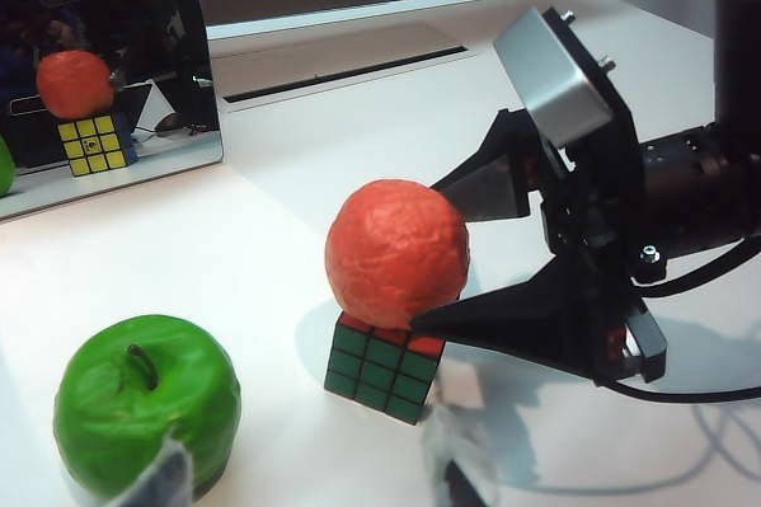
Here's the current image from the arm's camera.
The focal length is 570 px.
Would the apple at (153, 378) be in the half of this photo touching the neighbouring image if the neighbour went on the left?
Yes
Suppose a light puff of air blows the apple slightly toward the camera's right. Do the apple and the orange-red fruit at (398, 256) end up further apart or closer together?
Closer together
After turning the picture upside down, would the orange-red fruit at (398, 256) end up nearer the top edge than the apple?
No
